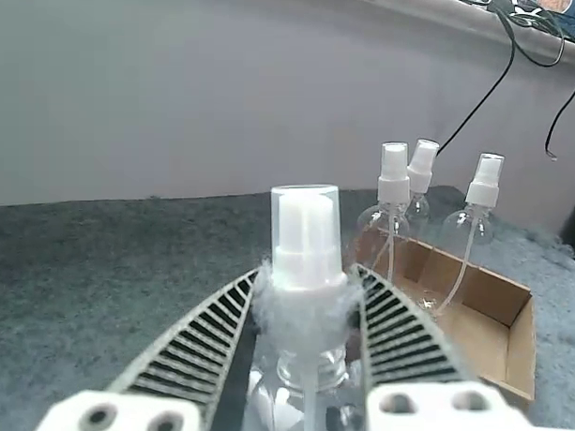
> depth of the spot at 13,307
Use inches. Round it. Digits only.
12
> Next: the spot at 135,224 or the spot at 179,11, which is closer to the camera?
spot at 179,11
> How far apart are the spot at 13,307 and the spot at 565,159 in real space, point to point in inches? Round it. Digits only.
38
> What is the distance between the camera and the spot at 502,362 in inches? Round it. Digits only.
14
> How much distance separates the camera from the spot at 117,346 in inches? Round it. Digits only.
11
> How far does the spot at 117,346 sit from the spot at 179,11 in inches? Round it. Digits only.
11
